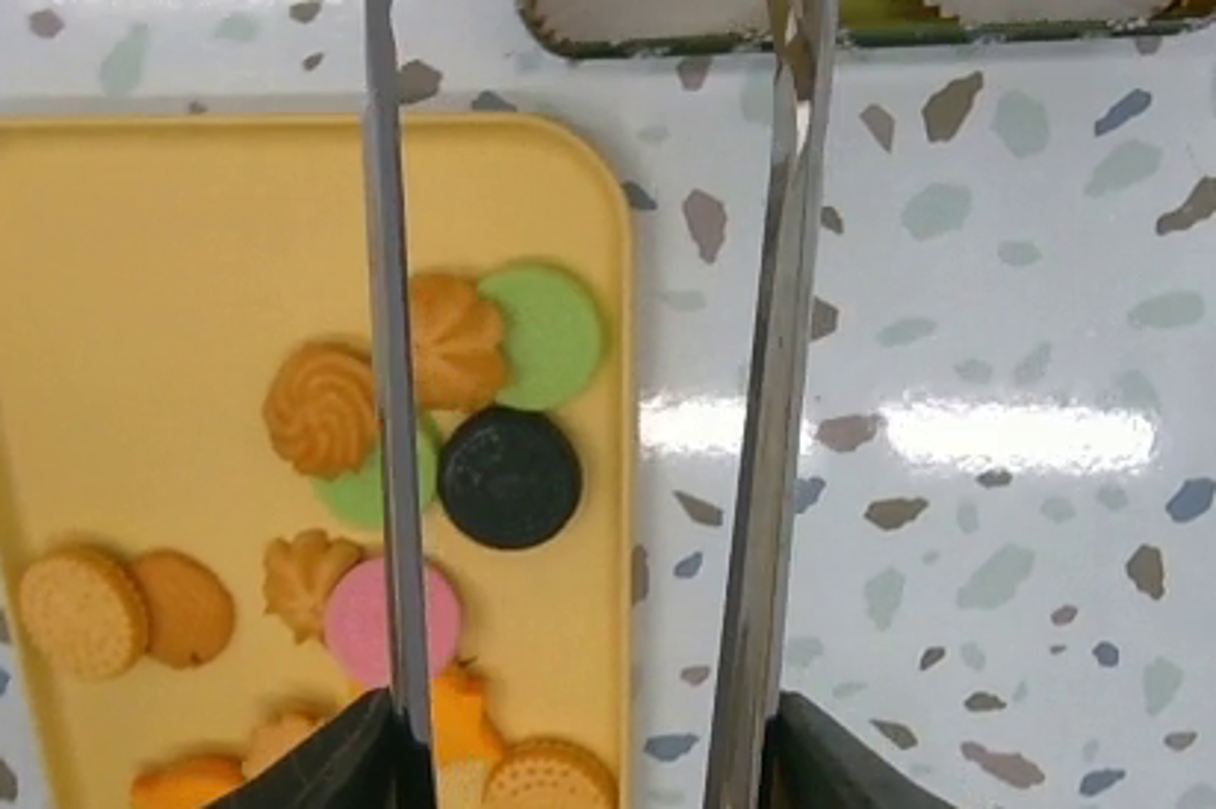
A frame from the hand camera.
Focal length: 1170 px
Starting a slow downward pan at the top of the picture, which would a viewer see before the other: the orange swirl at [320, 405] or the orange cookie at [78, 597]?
the orange swirl
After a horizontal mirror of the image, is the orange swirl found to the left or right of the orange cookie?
left
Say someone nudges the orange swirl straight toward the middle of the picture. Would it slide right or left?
right
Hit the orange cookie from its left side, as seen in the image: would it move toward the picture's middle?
yes
